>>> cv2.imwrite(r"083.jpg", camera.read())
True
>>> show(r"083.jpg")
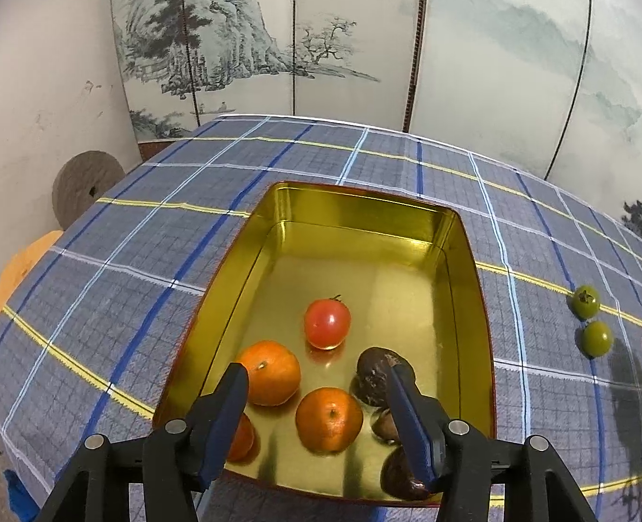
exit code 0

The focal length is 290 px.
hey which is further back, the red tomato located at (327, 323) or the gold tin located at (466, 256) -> My answer is the gold tin.
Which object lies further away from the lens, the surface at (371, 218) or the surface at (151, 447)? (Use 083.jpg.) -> That would be the surface at (371, 218).
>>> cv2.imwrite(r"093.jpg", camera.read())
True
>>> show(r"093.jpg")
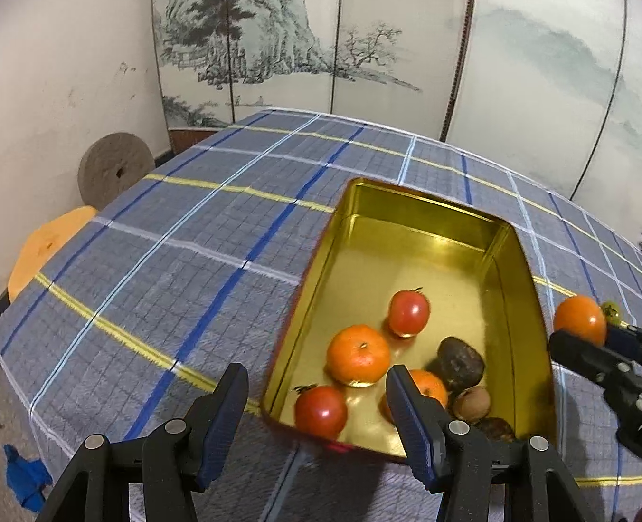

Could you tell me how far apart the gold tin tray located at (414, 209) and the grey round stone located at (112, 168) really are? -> My estimate is 59.0 inches.
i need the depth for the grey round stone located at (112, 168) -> Estimated at 45.4 inches.
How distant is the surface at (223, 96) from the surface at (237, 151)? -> They're about 41.4 inches apart.
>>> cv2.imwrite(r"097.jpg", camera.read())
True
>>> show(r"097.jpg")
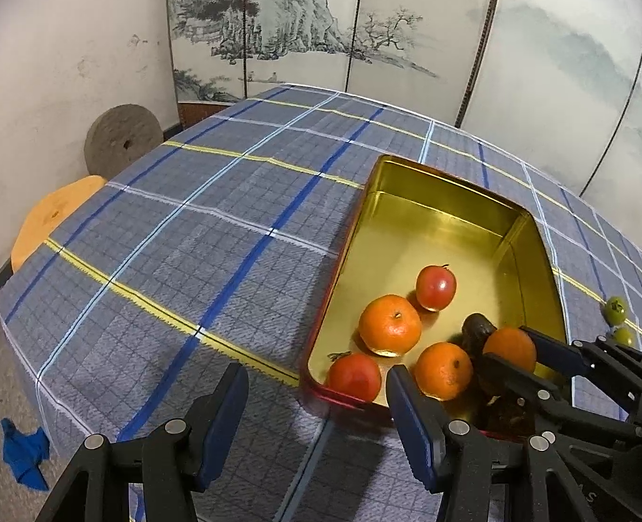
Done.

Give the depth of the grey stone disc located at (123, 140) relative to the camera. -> It's about 44.7 inches away.
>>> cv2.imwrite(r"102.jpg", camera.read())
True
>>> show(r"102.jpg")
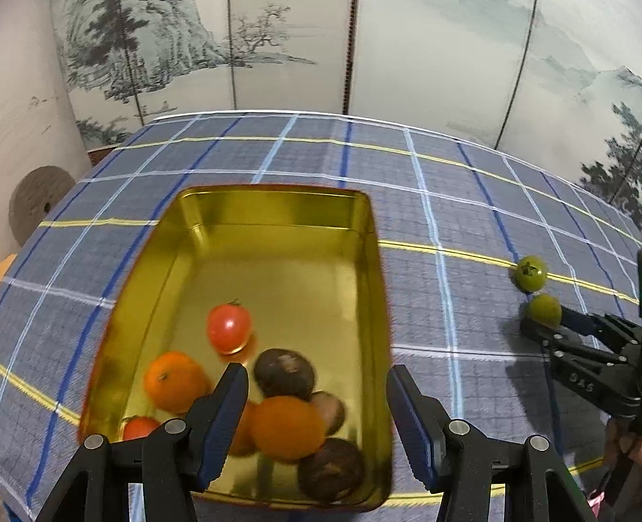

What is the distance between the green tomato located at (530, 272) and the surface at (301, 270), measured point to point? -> It comes to 8.8 inches.
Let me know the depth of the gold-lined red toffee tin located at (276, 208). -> It's about 10.6 inches away.
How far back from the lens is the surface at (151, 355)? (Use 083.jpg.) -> It's 7.3 inches away.
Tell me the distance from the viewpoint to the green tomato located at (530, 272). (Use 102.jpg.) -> Estimated at 9.2 inches.
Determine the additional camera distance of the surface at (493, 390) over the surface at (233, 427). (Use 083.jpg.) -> Roughly 1.7 inches farther from the camera.
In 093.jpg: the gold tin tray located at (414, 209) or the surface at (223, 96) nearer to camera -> The gold tin tray located at (414, 209) is the nearer one.
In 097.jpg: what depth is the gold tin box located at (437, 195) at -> 11.2 inches, roughly.
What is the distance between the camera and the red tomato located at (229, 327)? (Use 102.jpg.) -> 7.1 inches.
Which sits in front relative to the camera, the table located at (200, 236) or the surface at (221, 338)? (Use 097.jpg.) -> That's the surface at (221, 338).
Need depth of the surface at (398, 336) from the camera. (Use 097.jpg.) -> 6.5 inches, roughly.
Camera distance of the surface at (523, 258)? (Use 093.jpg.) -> Around 8.6 inches.
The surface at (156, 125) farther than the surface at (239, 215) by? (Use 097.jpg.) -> That's about 39.9 inches.
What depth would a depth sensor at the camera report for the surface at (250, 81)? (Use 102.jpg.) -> I'd say 35.7 inches.
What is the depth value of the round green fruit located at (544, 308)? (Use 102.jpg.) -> It's 7.9 inches away.
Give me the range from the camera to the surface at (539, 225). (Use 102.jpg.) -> It's about 13.3 inches away.
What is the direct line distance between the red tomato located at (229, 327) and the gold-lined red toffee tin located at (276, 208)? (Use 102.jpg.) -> Somewhere around 5.1 inches.
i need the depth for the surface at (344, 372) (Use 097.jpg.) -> It's 5.9 inches away.
